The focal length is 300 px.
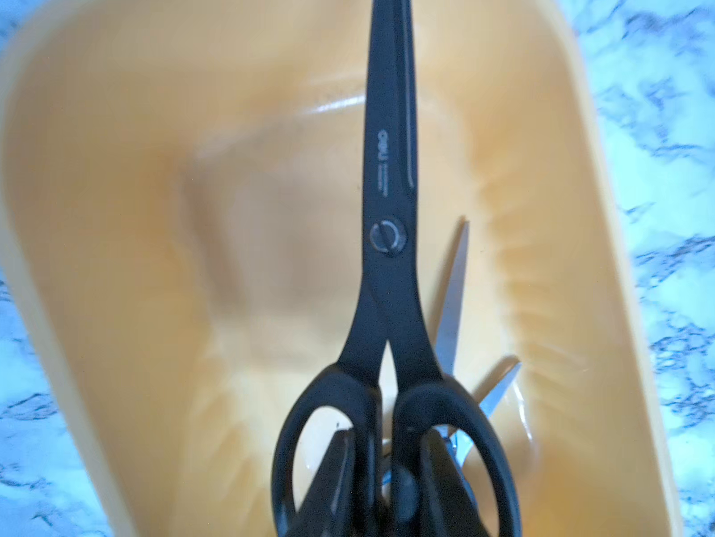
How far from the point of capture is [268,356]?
0.484ft

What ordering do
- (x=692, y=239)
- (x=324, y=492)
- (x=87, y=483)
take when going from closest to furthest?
1. (x=324, y=492)
2. (x=87, y=483)
3. (x=692, y=239)

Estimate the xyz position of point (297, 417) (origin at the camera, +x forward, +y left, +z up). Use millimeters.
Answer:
(81, 16, -37)

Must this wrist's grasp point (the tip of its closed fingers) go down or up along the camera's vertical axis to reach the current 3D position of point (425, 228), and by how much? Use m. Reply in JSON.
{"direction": "up", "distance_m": 0.071}

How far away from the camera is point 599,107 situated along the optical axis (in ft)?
0.517

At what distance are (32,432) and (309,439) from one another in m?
0.118

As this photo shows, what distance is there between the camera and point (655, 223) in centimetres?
16.2

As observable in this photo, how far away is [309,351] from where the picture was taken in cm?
14.9

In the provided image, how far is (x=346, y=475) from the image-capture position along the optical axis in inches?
2.79

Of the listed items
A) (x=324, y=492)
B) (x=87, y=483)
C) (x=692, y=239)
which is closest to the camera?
(x=324, y=492)

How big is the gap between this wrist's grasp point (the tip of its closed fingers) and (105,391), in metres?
0.086

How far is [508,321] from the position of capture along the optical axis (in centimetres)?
15.6

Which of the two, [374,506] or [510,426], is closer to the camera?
[374,506]

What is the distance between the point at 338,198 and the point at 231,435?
117 millimetres

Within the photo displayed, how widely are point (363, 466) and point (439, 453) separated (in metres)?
0.019

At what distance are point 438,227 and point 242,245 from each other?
95 millimetres

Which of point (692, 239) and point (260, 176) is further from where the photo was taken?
point (692, 239)

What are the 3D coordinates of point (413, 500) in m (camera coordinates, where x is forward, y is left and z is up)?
(0.071, -0.014, -0.052)

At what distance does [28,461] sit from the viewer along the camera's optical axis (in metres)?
0.142

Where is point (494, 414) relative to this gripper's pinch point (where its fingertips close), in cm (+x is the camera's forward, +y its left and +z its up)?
(6.3, -6.7, -2.2)

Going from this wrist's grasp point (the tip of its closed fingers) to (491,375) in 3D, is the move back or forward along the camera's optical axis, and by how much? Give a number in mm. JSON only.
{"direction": "forward", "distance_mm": 63}

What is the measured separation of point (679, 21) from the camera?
15.9cm

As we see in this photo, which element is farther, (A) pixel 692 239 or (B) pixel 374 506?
(A) pixel 692 239

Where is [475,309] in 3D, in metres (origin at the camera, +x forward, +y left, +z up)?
(0.155, -0.063, -0.021)

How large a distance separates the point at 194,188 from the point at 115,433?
9.2cm

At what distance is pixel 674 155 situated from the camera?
16.2 centimetres

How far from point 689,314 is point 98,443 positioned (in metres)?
0.287
